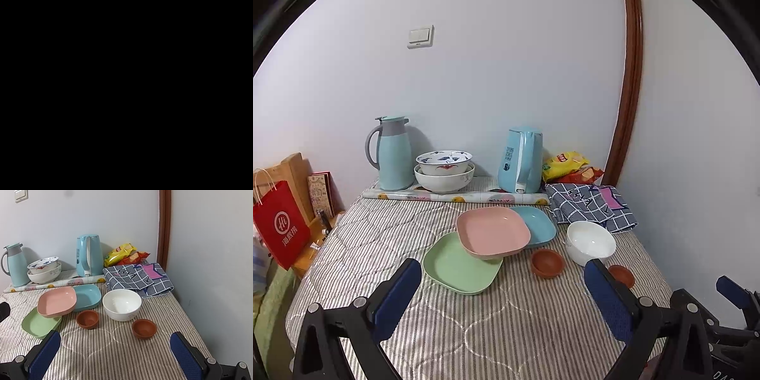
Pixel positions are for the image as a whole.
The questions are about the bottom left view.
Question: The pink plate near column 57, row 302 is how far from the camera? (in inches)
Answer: 17.3 inches

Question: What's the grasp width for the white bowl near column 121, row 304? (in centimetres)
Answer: 11.8 centimetres

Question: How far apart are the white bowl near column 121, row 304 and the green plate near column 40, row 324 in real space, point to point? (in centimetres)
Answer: 29.4 centimetres

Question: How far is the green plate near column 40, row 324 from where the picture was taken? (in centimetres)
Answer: 39.4 centimetres

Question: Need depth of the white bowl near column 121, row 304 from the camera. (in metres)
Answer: 0.448 metres

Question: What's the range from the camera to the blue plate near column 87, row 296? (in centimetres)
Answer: 51.5 centimetres

